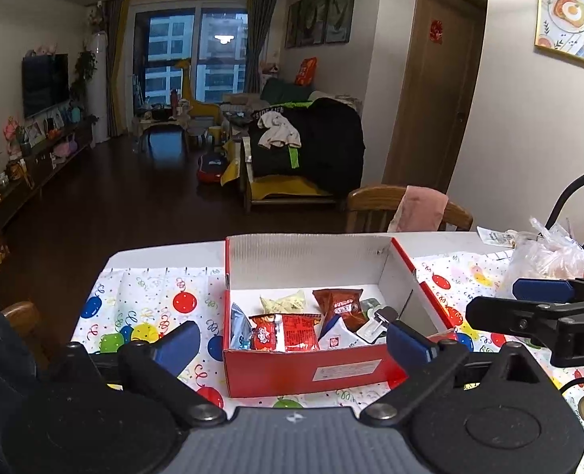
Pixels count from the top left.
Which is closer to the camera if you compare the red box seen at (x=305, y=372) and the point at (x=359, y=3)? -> red box seen at (x=305, y=372)
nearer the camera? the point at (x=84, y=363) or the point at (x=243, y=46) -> point at (x=84, y=363)
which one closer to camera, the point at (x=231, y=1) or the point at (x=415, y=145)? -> point at (x=415, y=145)
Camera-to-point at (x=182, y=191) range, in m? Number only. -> 2.44
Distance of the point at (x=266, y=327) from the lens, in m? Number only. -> 0.37
